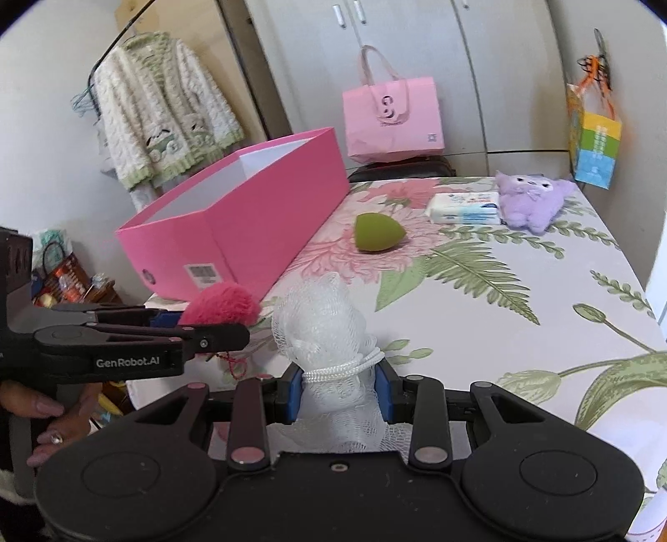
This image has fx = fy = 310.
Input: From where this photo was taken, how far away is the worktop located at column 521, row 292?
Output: Its depth is about 21.2 centimetres.
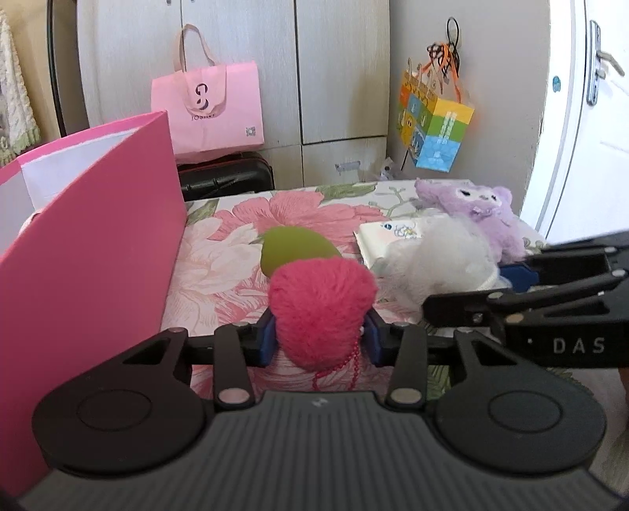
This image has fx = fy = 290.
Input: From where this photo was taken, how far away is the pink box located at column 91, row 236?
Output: Its depth is about 9.5 centimetres.
